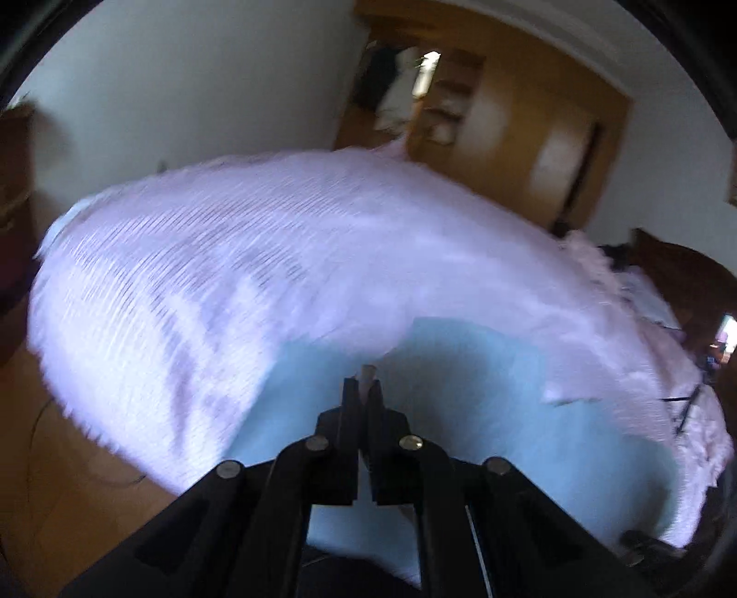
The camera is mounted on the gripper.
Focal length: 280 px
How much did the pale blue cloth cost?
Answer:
I can't tell what the pale blue cloth cost from a photo.
Is the spot at <593, 304> or is the spot at <454, 423> the farther one from the camera?
Answer:
spot at <593, 304>
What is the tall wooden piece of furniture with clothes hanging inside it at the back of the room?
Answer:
Wardrobe
Range to the wooden wardrobe @ <530, 115>? Give it in millimetres. A rough figure will do.
Answer:
1829
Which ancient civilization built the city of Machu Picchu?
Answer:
Machu Picchu was built by the Inca.
how far is the spot @ <461, 414> from the wooden wardrobe @ <530, 115> in real life
Give it in millimetres. A rough figure will do.
Answer:
3013
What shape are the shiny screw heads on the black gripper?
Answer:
Round
how far away is the pink sheet @ <231, 258> from the camera in this shot
Give it in millimetres. A rough figure will do.
Answer:
279
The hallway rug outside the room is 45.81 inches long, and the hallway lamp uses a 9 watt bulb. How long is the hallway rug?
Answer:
The hallway rug is 45.81 inches long.
